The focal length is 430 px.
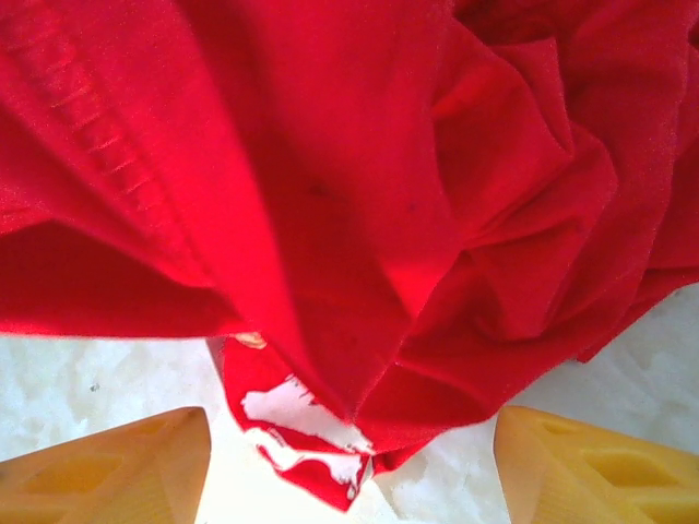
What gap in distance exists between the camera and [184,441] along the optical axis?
0.262ft

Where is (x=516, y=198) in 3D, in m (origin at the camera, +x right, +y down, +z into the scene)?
(0.039, -0.016, 0.099)

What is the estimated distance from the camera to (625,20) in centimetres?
11.1

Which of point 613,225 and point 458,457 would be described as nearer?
point 613,225

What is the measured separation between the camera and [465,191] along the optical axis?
98 millimetres

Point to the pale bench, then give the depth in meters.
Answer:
(67, 377), 0.231 meters

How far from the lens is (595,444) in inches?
2.82

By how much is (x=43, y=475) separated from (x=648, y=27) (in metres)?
0.160

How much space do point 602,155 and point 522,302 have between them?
0.041 meters

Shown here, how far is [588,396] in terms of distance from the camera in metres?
0.164

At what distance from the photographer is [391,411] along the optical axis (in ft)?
0.422

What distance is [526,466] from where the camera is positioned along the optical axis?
7.9cm

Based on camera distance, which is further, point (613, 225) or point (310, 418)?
point (310, 418)

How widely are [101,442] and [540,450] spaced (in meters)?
0.075

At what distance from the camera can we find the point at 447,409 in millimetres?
126

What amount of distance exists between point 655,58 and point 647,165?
2.7 centimetres

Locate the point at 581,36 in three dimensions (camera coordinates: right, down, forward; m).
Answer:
(0.063, -0.063, 0.115)

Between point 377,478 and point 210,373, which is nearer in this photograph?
point 377,478
